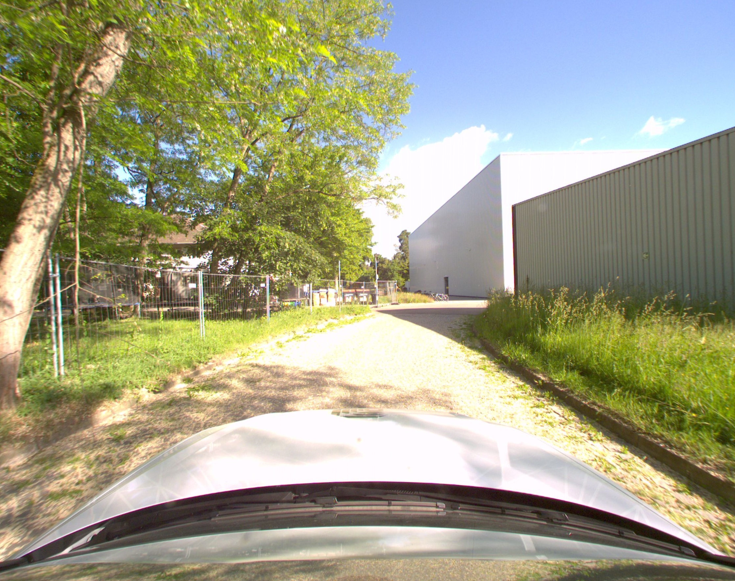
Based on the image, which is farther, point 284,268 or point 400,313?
point 400,313

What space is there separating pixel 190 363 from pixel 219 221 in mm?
8041

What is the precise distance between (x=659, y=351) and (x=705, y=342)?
46 centimetres

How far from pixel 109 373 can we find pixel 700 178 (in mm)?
13501

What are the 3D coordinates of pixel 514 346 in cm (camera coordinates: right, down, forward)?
(309, 117, 697)

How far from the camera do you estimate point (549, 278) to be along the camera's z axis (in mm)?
14681

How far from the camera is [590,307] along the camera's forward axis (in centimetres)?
618

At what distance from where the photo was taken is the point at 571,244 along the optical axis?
1318 centimetres

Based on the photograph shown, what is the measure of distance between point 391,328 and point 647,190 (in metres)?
8.79

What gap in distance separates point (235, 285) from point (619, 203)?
47.7 feet

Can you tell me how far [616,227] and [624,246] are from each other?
0.74 meters

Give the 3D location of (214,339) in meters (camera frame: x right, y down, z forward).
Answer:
(-3.71, 1.17, 7.53)

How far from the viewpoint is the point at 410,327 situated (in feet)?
38.0

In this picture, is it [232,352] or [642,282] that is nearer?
[232,352]

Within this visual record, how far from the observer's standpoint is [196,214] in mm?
13214

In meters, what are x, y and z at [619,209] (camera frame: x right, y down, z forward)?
(8.21, -2.63, 10.85)

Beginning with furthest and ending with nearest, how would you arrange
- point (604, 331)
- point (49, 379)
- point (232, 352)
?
point (232, 352), point (604, 331), point (49, 379)

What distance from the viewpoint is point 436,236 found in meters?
56.1

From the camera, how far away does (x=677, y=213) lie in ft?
29.7

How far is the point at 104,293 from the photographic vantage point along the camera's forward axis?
3241 millimetres

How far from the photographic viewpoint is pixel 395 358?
6719 mm

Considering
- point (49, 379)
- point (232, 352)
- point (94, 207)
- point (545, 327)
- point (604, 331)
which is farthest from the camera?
point (94, 207)

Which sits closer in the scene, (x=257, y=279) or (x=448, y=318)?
(x=257, y=279)
